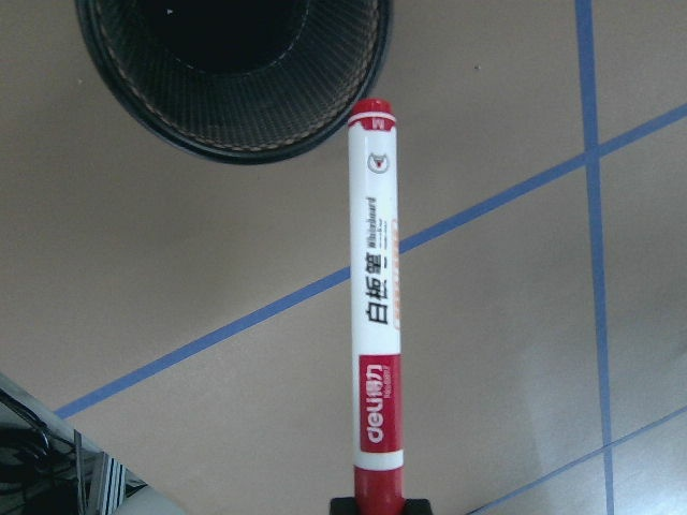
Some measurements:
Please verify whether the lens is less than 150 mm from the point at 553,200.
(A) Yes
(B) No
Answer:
(B)
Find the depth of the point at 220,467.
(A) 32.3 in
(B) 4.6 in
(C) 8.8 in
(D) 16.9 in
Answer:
(D)
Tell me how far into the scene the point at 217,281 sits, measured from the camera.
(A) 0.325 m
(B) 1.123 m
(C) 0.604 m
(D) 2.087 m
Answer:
(A)
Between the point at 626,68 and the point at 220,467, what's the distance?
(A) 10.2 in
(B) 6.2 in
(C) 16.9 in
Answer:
(C)
